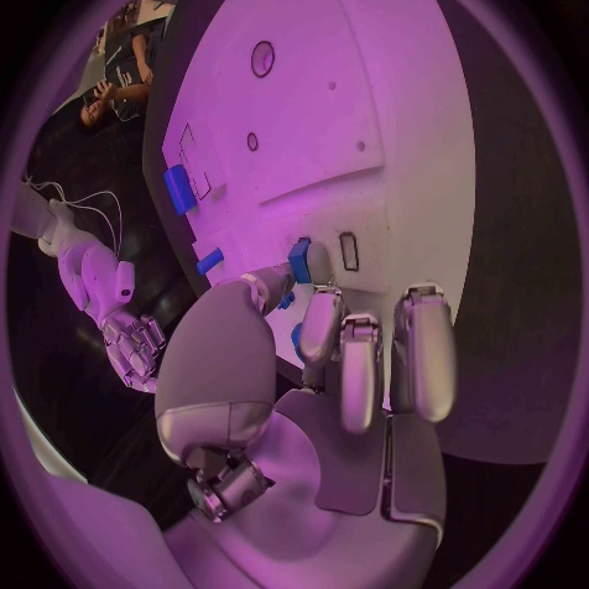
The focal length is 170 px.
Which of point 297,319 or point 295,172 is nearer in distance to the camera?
point 295,172

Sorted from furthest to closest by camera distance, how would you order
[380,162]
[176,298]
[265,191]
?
[176,298]
[265,191]
[380,162]

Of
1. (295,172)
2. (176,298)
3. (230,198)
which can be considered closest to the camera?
(295,172)

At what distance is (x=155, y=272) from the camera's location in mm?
861

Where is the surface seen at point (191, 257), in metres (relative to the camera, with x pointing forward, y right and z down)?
(0.393, -0.274, -0.078)

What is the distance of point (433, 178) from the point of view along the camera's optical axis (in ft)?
0.200

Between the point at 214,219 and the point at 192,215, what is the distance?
84mm

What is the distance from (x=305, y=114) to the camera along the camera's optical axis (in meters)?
0.078

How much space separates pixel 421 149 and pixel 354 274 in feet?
0.256

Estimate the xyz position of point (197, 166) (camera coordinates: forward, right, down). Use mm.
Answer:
(146, -107, -113)

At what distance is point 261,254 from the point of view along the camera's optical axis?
179mm

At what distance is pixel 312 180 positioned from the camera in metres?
0.099

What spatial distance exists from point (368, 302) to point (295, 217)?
0.259 feet

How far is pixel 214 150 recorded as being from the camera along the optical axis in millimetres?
139

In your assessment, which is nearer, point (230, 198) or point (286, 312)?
point (230, 198)

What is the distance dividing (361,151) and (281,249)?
96mm

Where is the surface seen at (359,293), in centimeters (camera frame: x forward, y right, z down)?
(12.9, 5.2, 0.0)

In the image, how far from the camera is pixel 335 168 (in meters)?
0.086

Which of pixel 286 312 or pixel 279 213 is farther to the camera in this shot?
pixel 286 312

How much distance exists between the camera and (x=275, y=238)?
0.489ft

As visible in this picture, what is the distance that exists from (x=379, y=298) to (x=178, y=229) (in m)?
0.448

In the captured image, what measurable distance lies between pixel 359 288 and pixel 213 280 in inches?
10.69

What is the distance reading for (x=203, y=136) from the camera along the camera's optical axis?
0.421ft
